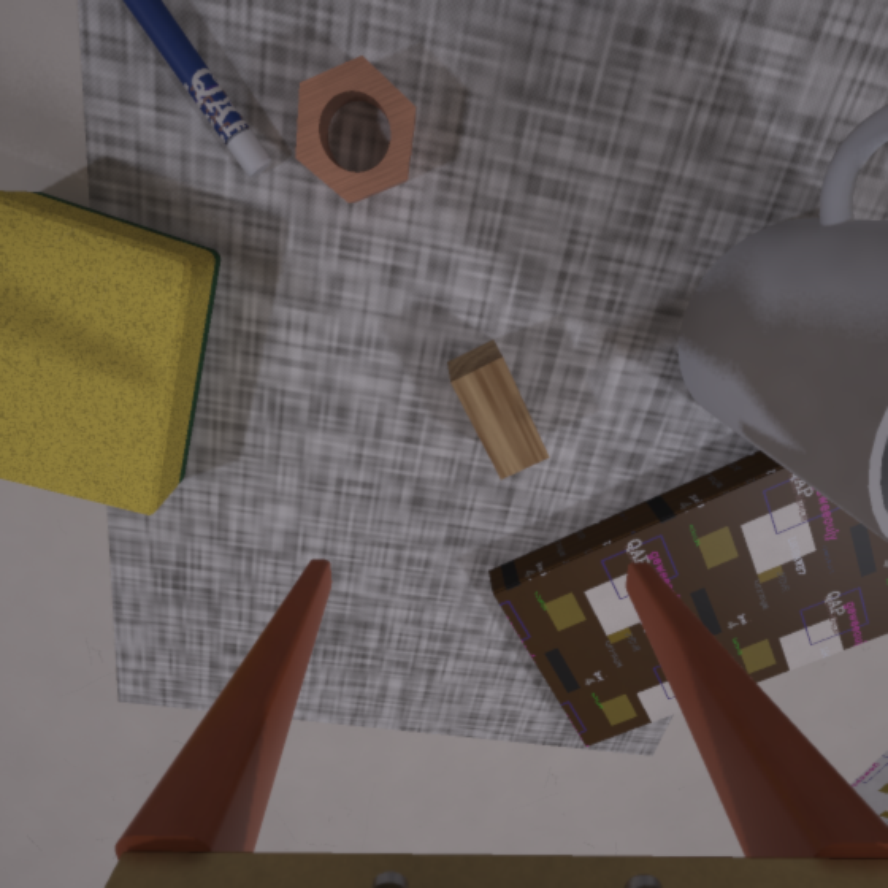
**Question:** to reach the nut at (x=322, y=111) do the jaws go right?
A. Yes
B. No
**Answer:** B. No

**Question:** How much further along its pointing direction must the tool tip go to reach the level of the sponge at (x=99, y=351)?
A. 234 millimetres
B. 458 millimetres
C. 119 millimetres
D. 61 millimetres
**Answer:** D. 61 millimetres

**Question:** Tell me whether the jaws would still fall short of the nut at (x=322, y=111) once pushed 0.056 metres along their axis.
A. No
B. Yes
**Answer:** B. Yes

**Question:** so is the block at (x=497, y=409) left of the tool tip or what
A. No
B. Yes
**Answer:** A. No

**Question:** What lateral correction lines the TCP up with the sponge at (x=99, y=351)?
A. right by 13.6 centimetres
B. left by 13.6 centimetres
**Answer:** B. left by 13.6 centimetres

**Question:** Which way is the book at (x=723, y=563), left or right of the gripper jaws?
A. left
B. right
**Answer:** B. right

